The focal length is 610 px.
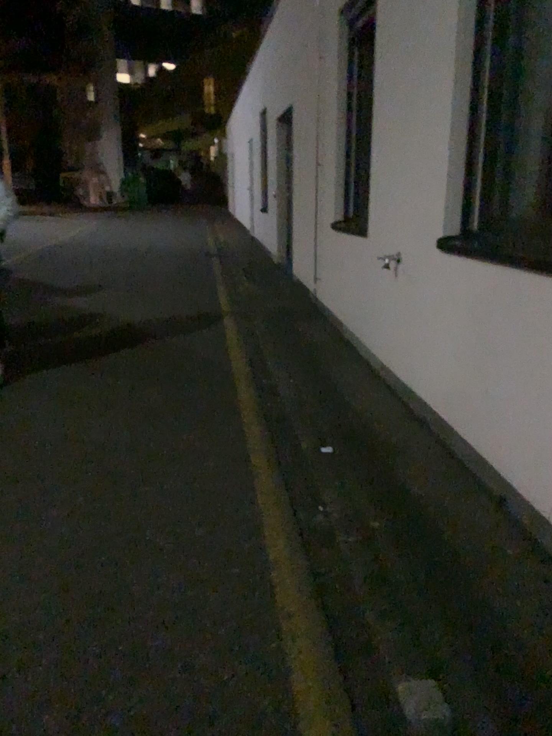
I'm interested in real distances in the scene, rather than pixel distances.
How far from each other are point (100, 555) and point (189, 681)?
0.72m

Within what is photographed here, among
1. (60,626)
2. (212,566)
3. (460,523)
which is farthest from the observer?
(460,523)

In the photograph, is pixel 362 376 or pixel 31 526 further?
pixel 362 376

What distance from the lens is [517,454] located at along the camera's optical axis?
2449 millimetres

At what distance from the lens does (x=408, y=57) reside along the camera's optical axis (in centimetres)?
335

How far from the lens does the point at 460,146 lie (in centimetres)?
296

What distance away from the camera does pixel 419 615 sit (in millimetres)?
1970

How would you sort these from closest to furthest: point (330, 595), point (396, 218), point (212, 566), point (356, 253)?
point (330, 595) < point (212, 566) < point (396, 218) < point (356, 253)

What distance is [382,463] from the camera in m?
2.99

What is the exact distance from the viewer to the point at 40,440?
128 inches

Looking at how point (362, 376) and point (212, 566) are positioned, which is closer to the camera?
point (212, 566)

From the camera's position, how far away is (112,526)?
8.14ft

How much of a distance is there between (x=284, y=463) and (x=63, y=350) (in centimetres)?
246

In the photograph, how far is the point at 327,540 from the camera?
7.93ft

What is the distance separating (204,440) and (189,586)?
4.06 ft

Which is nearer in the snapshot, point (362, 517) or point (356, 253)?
point (362, 517)

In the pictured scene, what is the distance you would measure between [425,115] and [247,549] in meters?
2.44

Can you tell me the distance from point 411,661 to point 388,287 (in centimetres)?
251

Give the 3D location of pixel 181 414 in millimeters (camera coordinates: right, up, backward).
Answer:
(-564, -326, -3652)

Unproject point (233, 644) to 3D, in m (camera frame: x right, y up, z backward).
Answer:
(-0.13, -0.88, -1.87)

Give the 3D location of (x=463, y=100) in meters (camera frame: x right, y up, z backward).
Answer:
(0.90, 1.25, -2.92)

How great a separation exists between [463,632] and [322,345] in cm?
320

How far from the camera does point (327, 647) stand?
74.5 inches
